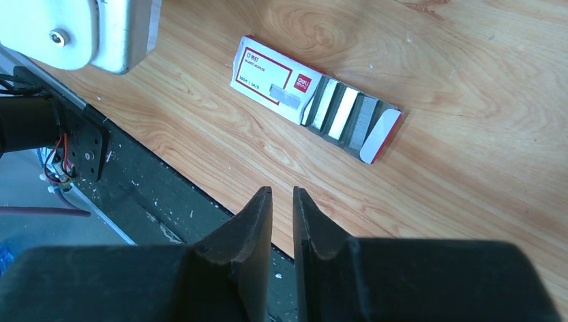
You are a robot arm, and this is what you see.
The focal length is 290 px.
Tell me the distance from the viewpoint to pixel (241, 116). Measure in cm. The camera is 24.1 cm from pixel (241, 116).
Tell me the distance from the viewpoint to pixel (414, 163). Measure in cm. 18.5 cm, roughly.
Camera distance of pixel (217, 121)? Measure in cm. I'd say 25.4 cm.
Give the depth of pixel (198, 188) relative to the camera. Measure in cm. 28.3 cm or so.
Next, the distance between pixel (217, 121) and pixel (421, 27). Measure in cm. ~16.7 cm
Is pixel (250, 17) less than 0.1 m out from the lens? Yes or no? no
